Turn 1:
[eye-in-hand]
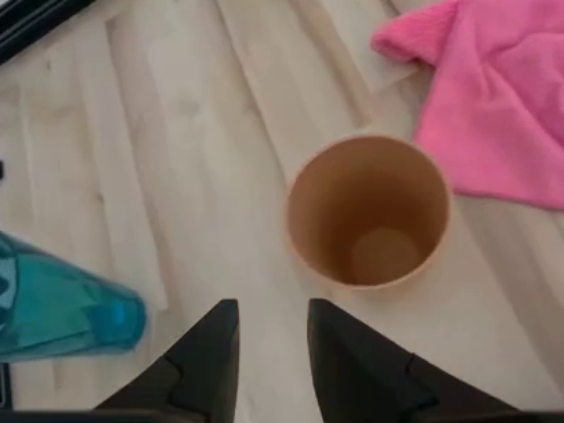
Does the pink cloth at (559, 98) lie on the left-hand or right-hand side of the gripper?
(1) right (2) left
1
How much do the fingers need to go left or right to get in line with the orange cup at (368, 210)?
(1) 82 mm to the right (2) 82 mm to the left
1
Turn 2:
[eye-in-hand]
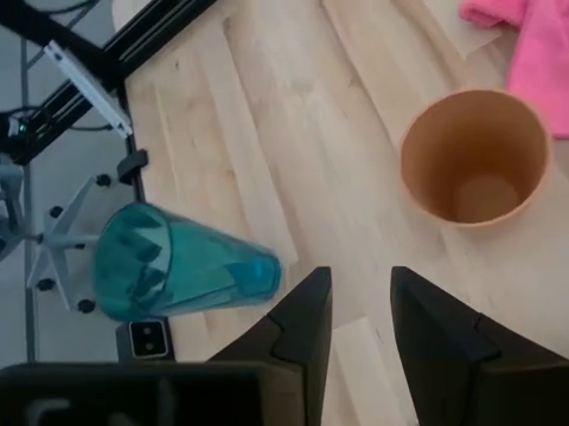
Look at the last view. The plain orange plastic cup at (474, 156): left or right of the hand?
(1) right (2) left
1
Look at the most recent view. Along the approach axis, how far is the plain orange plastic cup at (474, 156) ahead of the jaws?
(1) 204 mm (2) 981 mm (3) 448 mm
1
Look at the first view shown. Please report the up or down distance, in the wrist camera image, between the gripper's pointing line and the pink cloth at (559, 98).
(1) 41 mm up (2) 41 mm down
1
